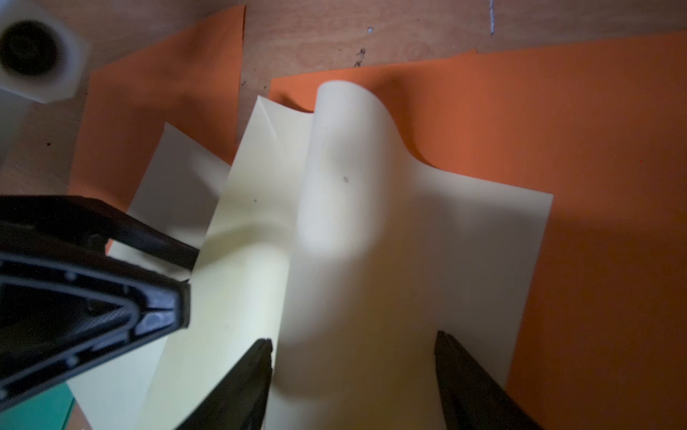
Q1. how far is it the point at [521, 203] to the point at [458, 166]
Answer in centimeters. Round it. Number only.
A1. 3

Q2. How far off is the point at [438, 143] from whoever took this picture in centimeters? Round it. Number only.
A2. 11

Q3. Depth to the point at [177, 34], please. Answer in centimeters. Round it. Number only.
A3. 19

